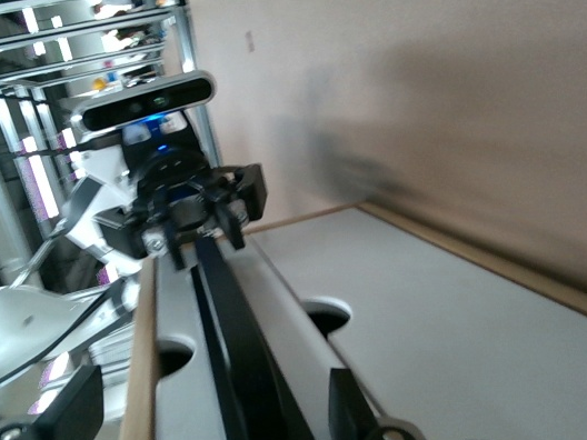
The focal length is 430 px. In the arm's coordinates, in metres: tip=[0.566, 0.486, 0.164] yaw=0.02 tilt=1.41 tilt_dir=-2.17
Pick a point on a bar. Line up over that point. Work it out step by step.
Bar: at (235, 346)
Where the gripper would land: (583, 265)
Offset right in the image ≈ -0.006 m
Offset up in the image ≈ 0.024 m (as if seen from straight overhead; perspective puts the point's pixel below the landing spot)
Image right, in the arm's axes = (cos(yaw), sin(yaw)) = (cos(0.02), sin(0.02)) = (1.000, 0.020)
Image up, in the arm's axes = (-sin(yaw), cos(yaw)) = (-0.020, 1.000)
Move = offset right × image right + offset up × image up = -0.006 × (1.000, 0.020) + 0.024 × (-0.020, 1.000) = (-0.006, 0.024) m
Goal = tip + move = (0.566, 0.486) + (-0.006, 0.024) = (0.560, 0.510) m
Length of the move = √((-0.006)² + 0.024²) = 0.025 m
Lined up already (within 0.02 m)? 0.025 ≥ 0.02, so no
